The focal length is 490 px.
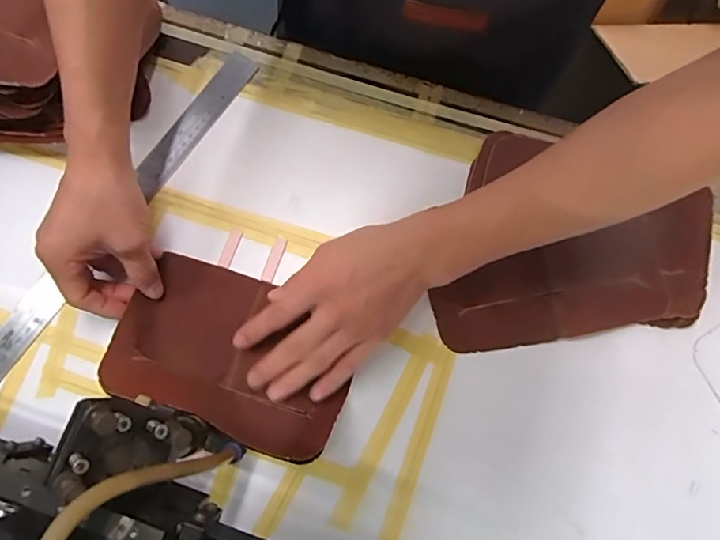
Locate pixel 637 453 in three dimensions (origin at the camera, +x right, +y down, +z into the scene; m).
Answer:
(0.222, 0.147, 0.408)

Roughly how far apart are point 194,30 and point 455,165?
0.952 ft

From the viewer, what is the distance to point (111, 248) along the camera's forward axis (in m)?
0.365

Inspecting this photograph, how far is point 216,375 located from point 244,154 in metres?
0.201

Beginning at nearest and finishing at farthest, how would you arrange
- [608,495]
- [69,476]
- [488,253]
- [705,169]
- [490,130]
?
[69,476] → [705,169] → [488,253] → [608,495] → [490,130]

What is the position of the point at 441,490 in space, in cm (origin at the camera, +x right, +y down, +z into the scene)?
(6.4, 17.6, 39.8)

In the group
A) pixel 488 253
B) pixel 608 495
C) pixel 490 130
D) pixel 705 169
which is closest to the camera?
pixel 705 169

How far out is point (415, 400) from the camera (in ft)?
1.340

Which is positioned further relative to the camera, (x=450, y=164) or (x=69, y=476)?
(x=450, y=164)

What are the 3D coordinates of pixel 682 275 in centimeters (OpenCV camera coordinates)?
(27.1, 0.5, 43.0)

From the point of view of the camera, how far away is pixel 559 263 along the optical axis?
0.425 meters

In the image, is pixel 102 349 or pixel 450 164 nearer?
pixel 102 349

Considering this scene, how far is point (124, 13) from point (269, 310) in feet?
0.777

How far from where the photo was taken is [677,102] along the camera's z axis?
0.963 ft

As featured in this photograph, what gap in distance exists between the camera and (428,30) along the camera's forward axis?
42.3 centimetres

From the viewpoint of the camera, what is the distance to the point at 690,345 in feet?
1.391

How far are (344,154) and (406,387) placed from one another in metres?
0.217

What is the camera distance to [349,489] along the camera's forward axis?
0.390 m

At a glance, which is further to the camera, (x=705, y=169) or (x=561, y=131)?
(x=561, y=131)

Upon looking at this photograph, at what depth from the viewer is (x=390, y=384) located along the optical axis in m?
0.410

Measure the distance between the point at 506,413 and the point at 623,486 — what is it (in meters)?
0.104

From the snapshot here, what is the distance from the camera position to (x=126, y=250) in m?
0.367

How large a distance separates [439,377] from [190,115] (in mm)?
329
